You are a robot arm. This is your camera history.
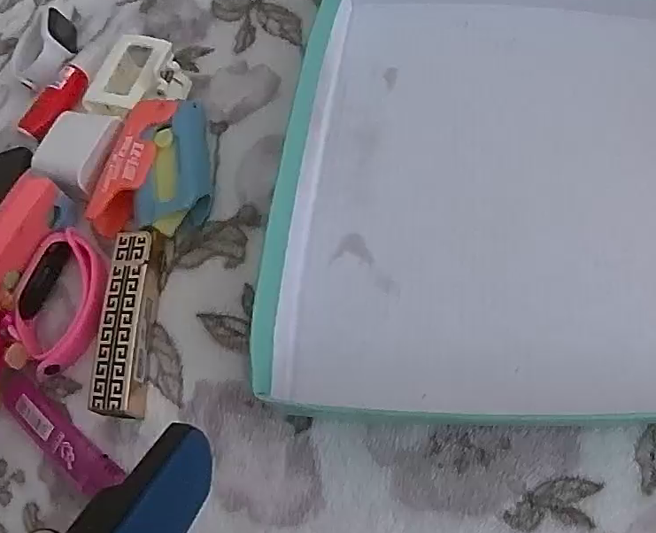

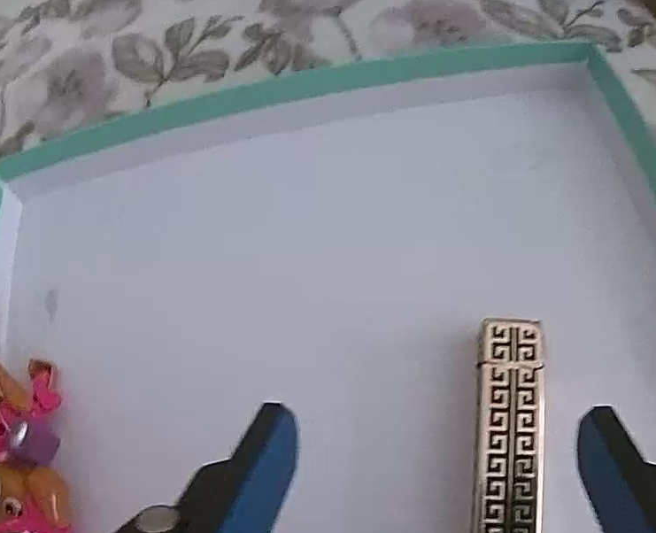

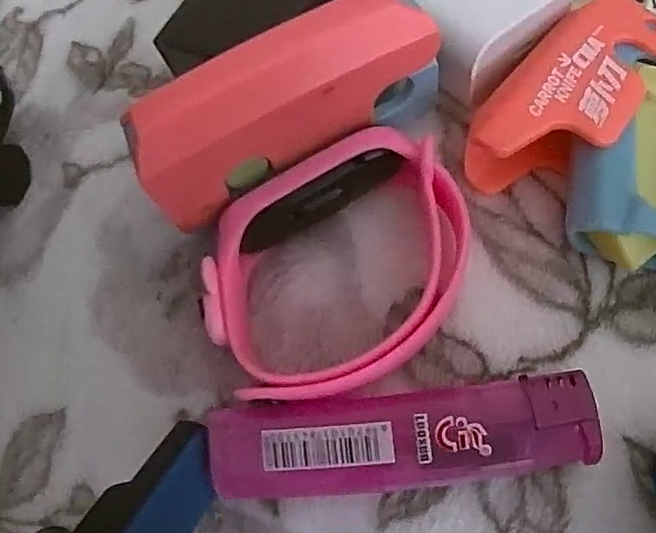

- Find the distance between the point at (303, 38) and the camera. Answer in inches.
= 4
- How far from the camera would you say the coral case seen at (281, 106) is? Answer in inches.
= 4
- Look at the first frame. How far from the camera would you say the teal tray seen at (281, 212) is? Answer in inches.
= 8
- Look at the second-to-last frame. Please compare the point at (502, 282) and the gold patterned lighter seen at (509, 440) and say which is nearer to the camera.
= gold patterned lighter seen at (509, 440)
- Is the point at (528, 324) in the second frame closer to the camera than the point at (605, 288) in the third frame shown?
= No.
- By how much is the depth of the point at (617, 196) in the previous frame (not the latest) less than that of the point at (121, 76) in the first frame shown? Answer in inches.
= 3
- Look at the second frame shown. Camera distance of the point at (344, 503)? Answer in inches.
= 7
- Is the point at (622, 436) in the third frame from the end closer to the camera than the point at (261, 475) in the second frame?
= No.
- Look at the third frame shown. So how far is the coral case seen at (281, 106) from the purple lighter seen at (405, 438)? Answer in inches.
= 3
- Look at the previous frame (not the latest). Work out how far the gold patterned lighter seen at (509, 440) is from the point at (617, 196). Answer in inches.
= 5
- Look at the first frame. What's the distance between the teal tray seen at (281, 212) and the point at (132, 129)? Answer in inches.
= 4
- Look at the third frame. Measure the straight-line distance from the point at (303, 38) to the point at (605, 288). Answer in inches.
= 3
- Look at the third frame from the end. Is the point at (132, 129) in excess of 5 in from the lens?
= Yes.
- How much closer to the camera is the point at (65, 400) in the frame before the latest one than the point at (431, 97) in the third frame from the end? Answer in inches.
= 2
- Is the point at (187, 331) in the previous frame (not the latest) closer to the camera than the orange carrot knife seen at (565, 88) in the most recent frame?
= No.
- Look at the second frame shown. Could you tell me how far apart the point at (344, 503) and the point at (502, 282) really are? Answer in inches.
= 4
